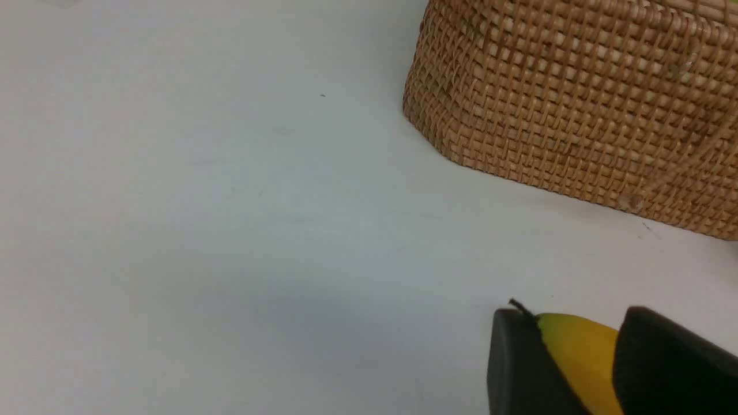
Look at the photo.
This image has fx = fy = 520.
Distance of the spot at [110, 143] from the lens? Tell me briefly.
The range from the camera to the spot at [110, 143] is 30 cm.
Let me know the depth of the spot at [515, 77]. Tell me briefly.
The depth of the spot at [515, 77] is 28 cm.
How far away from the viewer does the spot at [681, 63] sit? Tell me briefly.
The distance between the lens and the spot at [681, 63] is 26 cm.
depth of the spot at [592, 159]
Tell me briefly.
From the lens, the spot at [592, 159] is about 30 cm away.
